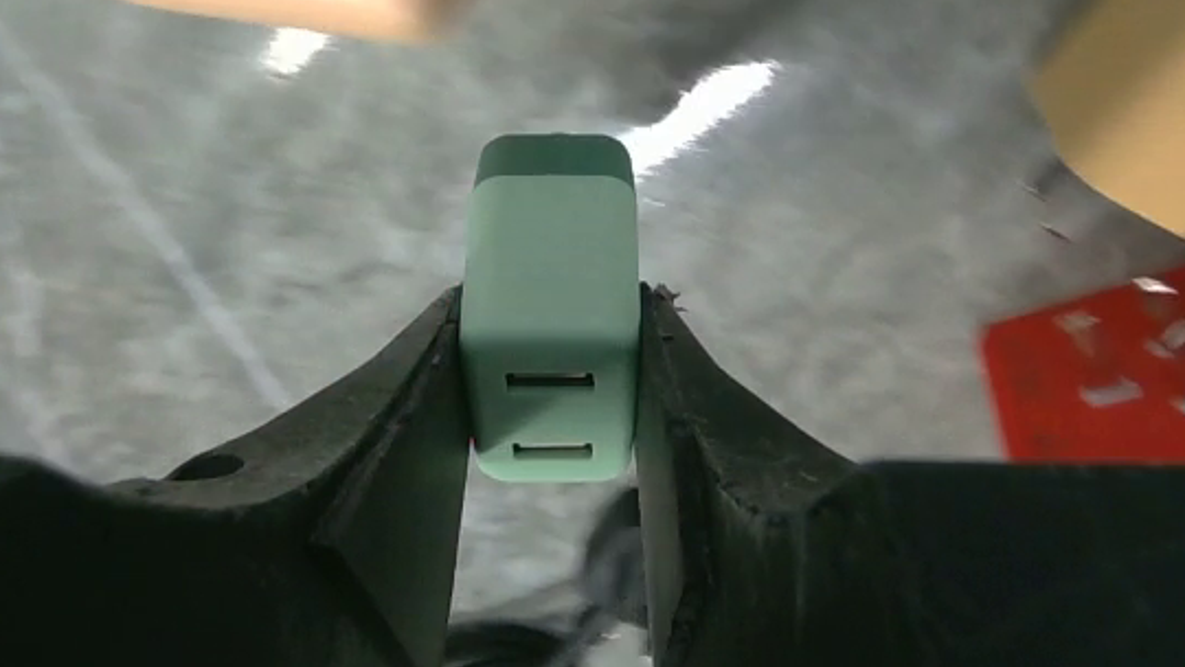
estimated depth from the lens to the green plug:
0.13 m
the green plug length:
0.06 m
